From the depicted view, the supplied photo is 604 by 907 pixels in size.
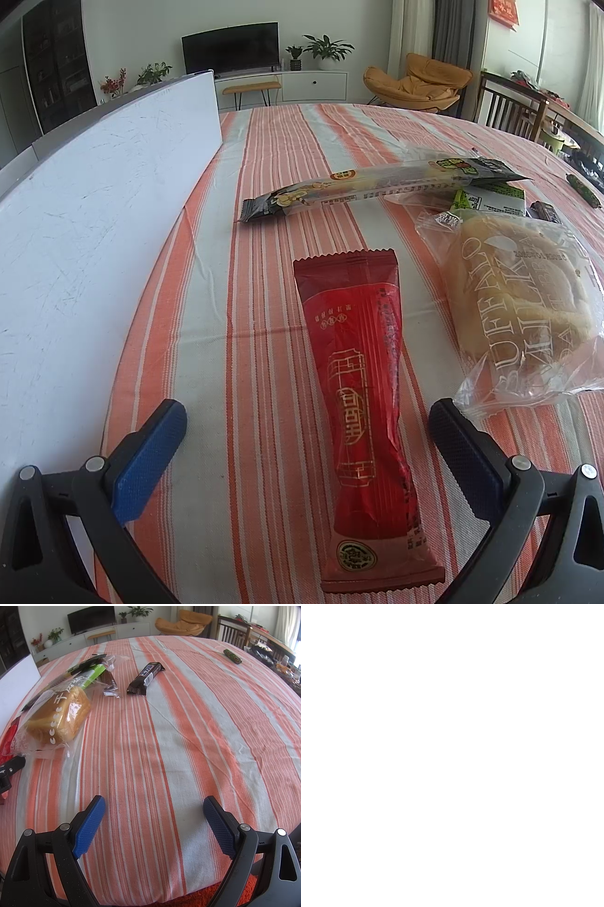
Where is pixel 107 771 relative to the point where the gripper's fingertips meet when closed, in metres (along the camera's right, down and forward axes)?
(-0.045, -0.024, 0.005)

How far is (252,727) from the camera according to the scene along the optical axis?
15.9 centimetres

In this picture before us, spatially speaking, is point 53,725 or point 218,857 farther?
point 53,725

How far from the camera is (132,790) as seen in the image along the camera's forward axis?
0.123 m

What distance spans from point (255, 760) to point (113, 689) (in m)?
0.208

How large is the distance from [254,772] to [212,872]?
0.363 ft

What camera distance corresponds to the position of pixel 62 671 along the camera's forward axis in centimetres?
29.4

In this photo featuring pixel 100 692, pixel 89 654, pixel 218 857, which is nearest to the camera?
pixel 218 857

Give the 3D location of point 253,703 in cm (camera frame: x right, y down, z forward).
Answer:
(18.0, -9.5, 19.0)

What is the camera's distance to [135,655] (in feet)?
0.972

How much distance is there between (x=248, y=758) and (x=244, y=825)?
3.84 inches

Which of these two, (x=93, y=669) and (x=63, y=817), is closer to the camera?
(x=63, y=817)

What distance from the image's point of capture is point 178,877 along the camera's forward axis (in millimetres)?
82

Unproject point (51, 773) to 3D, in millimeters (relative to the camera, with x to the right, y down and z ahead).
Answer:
(-112, 19, 133)

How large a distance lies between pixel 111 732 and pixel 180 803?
10.7cm

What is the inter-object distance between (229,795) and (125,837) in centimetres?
10.0

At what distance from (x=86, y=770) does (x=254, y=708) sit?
26.3 centimetres

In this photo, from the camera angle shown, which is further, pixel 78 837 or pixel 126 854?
pixel 126 854

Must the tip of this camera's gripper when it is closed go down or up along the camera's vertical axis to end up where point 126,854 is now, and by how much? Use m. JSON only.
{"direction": "down", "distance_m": 0.039}

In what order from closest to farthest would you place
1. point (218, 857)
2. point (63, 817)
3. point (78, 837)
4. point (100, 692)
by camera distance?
1. point (78, 837)
2. point (218, 857)
3. point (63, 817)
4. point (100, 692)

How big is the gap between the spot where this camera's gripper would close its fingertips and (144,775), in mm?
24

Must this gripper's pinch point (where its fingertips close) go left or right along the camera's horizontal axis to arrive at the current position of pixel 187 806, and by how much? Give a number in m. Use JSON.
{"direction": "right", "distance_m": 0.029}

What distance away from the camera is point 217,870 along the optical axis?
8.1cm

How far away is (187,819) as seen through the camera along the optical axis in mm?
107

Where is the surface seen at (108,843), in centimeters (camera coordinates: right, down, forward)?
(-3.5, 7.2, 9.8)

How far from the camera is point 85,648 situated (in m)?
0.412

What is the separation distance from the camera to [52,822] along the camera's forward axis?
10.5 cm
